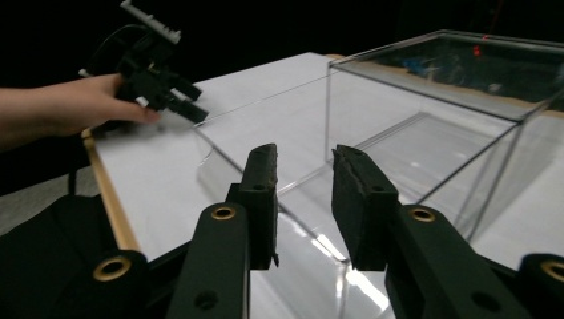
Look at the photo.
the spot at [148, 73] observed depth:
0.370m
the spot at [169, 128] z-depth:
0.423m
the spot at [182, 302] depth (from camera):
0.047m
